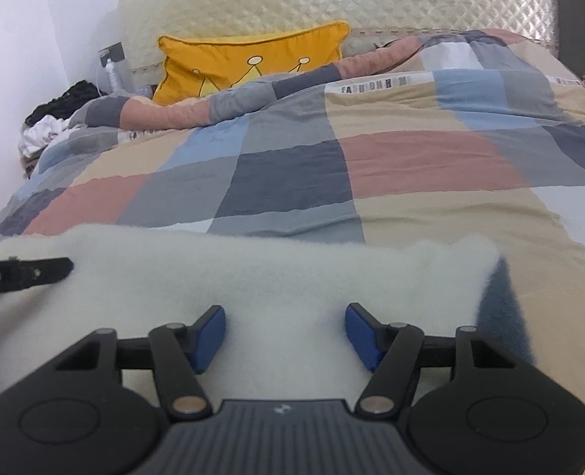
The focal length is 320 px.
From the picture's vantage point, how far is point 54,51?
1.080 meters

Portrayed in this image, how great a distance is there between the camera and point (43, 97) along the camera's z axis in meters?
1.081

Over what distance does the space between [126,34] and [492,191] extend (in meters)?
1.391

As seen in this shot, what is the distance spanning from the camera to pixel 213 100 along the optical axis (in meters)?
0.723

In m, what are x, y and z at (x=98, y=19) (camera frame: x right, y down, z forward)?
(-0.896, -1.020, 1.023)

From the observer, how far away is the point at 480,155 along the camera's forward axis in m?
0.412

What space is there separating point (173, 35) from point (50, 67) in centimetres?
75.4

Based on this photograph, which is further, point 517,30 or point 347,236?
point 517,30

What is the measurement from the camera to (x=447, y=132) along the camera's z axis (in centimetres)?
47.9

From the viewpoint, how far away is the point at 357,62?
69.7 cm

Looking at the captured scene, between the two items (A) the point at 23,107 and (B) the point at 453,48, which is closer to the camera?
(B) the point at 453,48

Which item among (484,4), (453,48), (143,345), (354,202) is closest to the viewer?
(143,345)

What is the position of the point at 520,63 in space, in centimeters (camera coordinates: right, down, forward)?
(61.8, -46.7, 60.1)

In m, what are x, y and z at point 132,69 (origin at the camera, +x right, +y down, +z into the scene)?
(-0.670, -0.705, 1.090)

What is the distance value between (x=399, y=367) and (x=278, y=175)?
1.300 ft

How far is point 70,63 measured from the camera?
1161mm

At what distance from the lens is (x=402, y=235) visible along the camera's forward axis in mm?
298

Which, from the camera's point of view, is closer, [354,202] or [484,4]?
[354,202]

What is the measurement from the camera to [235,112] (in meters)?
0.711

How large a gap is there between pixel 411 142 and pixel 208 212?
1.061 feet

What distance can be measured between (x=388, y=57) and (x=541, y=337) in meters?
0.745

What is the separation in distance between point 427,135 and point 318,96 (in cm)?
27.9

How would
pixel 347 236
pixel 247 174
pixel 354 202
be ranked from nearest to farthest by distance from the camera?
pixel 347 236 → pixel 354 202 → pixel 247 174
